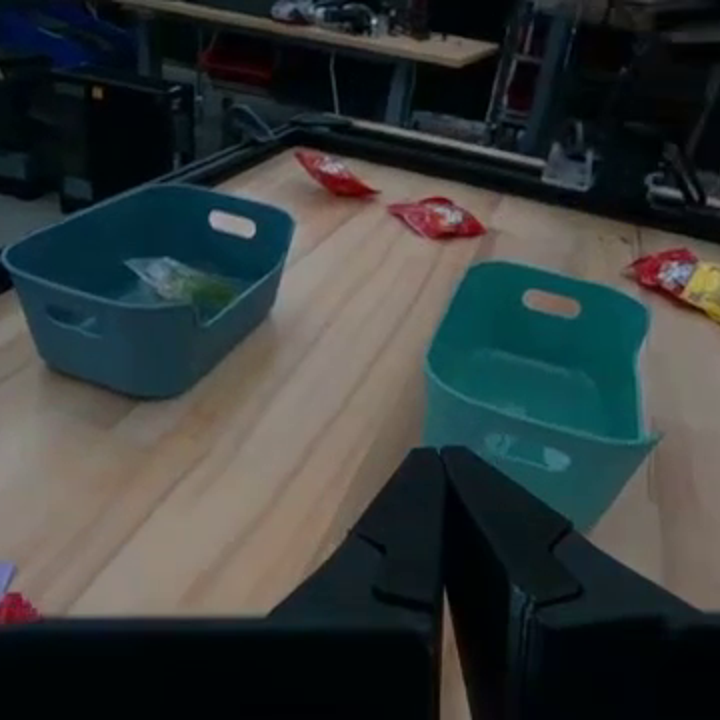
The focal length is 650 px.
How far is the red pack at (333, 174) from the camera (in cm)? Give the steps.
Real span ≈ 7.3 cm
Edges: (304, 150), (360, 196)
Span in pixels = √((360 − 304)² + (196 − 150)²) = 72 px
Distance from the camera = focal length × real span ÷ span in pixels = 650 × 7.3 ÷ 72 = 65.9 cm
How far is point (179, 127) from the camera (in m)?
2.381
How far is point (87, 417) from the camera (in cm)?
30.8
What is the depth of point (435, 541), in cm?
7.2
